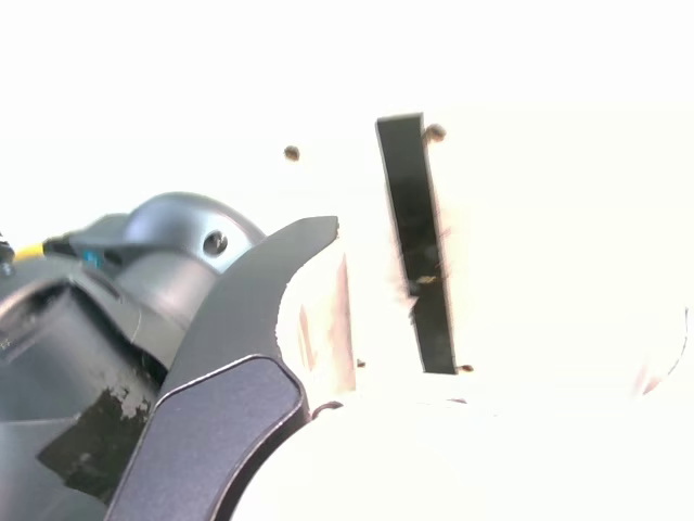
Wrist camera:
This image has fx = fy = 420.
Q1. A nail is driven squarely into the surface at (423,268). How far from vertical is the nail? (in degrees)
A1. 0°

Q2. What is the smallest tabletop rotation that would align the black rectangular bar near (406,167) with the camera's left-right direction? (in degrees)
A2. 76°

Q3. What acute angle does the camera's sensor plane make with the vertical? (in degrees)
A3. 51°

